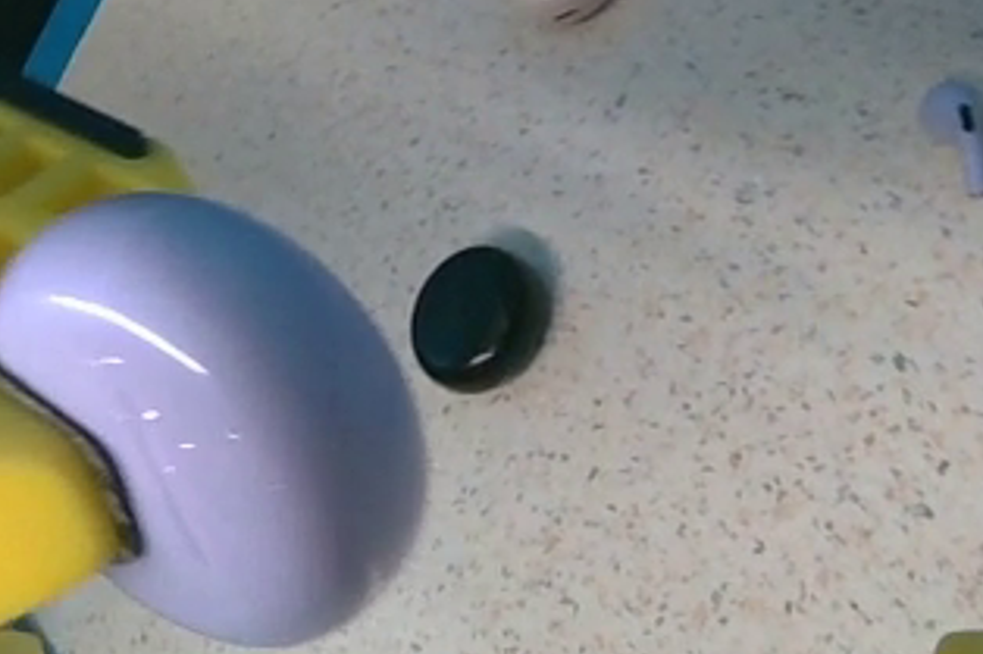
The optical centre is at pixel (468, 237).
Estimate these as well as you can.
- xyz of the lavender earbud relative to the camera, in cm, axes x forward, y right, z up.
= (31.4, 12.8, 2.7)
